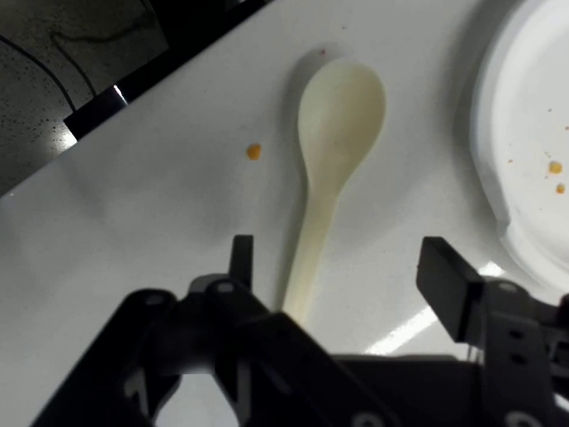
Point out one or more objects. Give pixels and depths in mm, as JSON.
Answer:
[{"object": "handle", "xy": [312, 249], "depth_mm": 184}, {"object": "orange crumb", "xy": [253, 151], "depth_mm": 179}, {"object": "cream spoon", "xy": [328, 166], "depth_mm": 181}, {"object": "smooth counter", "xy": [52, 255], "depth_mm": 172}]

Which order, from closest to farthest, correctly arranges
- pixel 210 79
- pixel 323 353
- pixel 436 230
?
pixel 323 353 < pixel 210 79 < pixel 436 230

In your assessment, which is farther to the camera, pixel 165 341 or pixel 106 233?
pixel 106 233

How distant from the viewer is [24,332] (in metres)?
0.175

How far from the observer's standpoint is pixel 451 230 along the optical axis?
0.195 metres

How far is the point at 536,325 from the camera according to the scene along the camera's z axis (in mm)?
103

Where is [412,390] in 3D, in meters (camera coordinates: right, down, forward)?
(0.026, 0.035, 0.089)

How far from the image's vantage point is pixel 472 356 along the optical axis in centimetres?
20.0

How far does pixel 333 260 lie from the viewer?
189 mm

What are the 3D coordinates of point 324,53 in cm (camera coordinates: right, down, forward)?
(1.6, -6.5, 17.8)

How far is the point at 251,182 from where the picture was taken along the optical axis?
0.180m

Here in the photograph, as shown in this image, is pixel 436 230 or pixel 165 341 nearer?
pixel 165 341

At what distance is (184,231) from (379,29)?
0.115 m

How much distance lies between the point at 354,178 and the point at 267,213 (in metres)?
0.040

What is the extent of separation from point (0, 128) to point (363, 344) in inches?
41.15

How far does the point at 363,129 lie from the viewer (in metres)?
0.181

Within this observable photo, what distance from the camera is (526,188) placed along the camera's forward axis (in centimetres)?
19.7

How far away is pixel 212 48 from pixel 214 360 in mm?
119
